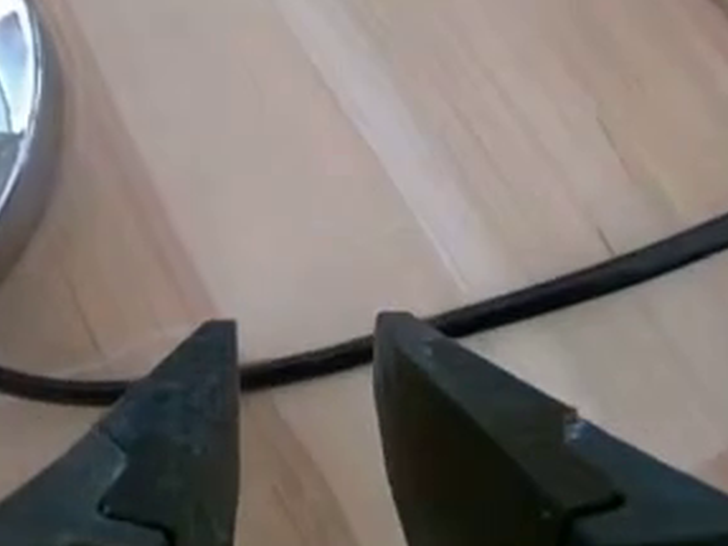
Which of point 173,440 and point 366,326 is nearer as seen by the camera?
point 173,440

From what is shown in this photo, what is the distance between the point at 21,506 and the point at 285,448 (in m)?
0.082

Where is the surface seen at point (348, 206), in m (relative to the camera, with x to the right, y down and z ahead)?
(-0.003, -0.012, 0.150)

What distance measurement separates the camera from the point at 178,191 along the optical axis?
0.478 ft

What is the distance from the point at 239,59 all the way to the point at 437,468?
0.095m

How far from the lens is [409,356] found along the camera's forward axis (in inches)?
3.69

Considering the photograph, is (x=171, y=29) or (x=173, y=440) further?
(x=171, y=29)

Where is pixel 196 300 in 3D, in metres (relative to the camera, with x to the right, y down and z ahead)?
(-0.029, 0.005, 0.142)

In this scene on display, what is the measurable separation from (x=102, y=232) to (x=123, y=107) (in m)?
0.024

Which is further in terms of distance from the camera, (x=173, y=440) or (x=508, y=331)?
(x=508, y=331)

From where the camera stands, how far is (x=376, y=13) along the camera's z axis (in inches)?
6.26

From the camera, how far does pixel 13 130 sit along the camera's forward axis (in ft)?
0.427

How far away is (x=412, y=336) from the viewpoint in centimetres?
10.1

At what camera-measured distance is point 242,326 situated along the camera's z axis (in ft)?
0.468

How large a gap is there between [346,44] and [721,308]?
8.2cm

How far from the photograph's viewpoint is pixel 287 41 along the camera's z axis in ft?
0.509

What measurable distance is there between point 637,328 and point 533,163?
34mm

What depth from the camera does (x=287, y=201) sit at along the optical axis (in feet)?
0.487

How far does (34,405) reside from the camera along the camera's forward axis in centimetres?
13.4

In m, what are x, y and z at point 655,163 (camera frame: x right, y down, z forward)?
(0.053, -0.020, 0.161)

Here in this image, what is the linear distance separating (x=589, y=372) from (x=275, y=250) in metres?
0.058
